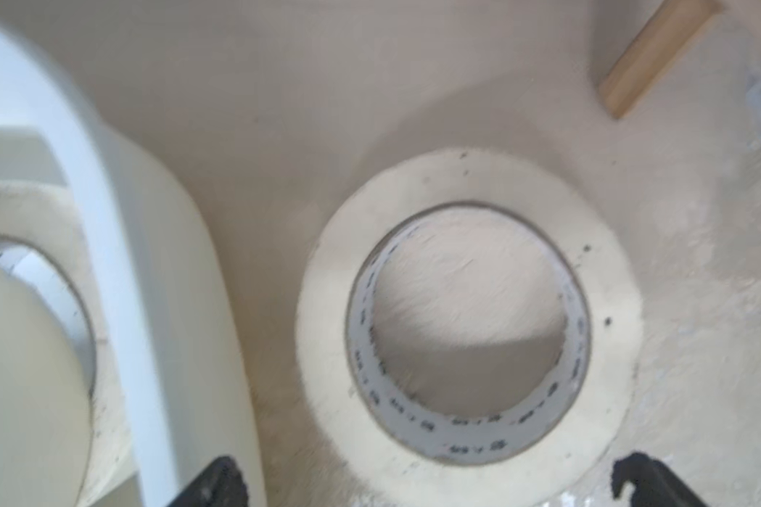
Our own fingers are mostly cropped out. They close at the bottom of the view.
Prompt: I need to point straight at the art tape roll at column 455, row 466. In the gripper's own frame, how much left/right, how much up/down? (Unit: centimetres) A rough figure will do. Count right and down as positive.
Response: (1, 5)

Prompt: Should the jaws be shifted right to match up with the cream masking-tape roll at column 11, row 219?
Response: No.

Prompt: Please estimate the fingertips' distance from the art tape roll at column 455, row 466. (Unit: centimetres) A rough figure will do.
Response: 7

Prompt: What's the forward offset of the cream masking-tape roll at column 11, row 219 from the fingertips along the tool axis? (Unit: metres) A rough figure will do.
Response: 0.09

